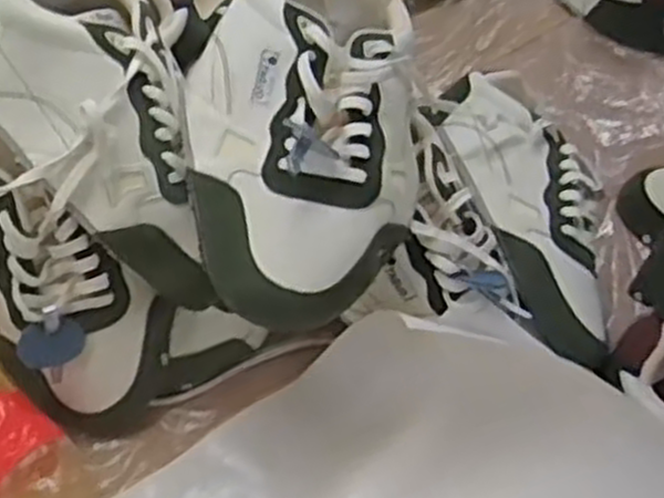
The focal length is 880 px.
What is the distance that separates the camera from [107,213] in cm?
50.7

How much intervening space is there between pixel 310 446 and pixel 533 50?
21.63 inches

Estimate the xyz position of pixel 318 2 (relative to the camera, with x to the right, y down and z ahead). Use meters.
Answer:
(-0.010, -0.170, 0.592)

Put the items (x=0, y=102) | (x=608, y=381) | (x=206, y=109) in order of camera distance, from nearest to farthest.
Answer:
(x=0, y=102) < (x=206, y=109) < (x=608, y=381)

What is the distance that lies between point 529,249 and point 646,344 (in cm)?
9.4

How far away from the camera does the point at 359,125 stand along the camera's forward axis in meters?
0.512

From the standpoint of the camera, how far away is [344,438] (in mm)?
587

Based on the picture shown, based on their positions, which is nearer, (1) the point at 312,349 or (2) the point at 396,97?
(2) the point at 396,97

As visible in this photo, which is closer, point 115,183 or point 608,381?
point 115,183

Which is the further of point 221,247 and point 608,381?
point 608,381

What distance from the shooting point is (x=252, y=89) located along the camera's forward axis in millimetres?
526

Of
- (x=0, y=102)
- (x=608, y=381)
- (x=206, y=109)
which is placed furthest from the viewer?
(x=608, y=381)

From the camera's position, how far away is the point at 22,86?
47.7 centimetres

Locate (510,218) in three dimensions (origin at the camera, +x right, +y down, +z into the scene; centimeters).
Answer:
(12.1, -2.2, 60.5)

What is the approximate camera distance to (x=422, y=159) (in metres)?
0.587

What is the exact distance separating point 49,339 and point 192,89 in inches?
6.82

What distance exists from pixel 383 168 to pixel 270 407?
0.179m

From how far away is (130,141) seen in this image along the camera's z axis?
19.98 inches

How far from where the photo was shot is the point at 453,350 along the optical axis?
1.934 ft

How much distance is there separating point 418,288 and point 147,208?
18.0cm

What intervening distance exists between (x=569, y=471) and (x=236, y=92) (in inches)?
12.40

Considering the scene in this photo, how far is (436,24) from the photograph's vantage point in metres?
0.980

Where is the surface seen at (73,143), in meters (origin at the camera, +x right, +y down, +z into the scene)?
(-0.147, -0.060, 0.491)
